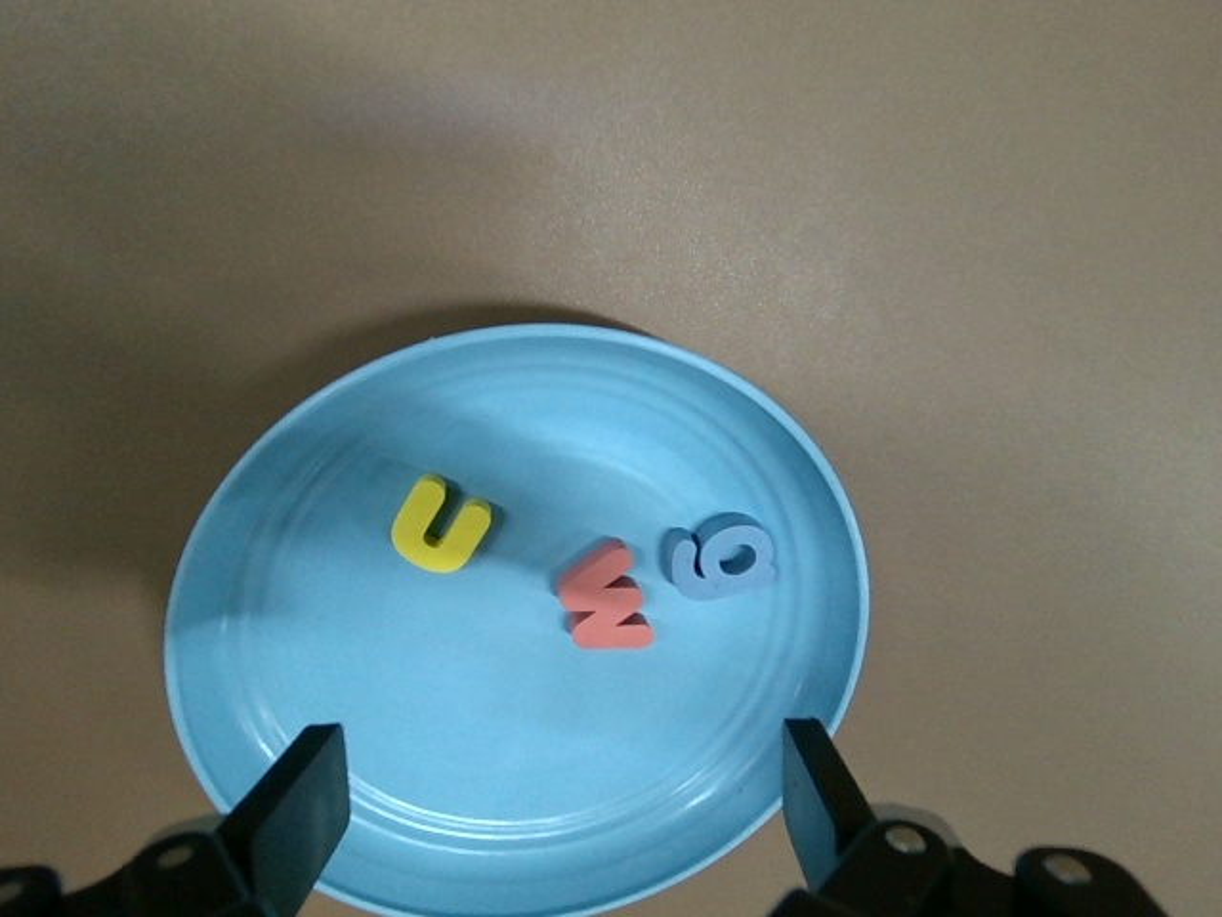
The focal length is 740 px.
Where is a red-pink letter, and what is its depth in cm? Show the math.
Location: (610, 598)
Opposite edges: (567, 611), (638, 590)
Span in the image = sqrt((638 - 567)^2 + (611 - 590)^2) = 74 px
Physical span: about 2.3 cm
Distance = focal length * physical span / span in the image = 740 * 2.3 / 74 = 23.0 cm
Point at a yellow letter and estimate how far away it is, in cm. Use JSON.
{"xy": [442, 556], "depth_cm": 20.5}
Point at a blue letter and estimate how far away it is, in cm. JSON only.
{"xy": [722, 558], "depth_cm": 22.8}
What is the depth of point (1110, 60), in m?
0.205
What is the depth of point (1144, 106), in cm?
21.1
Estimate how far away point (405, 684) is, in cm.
22.4
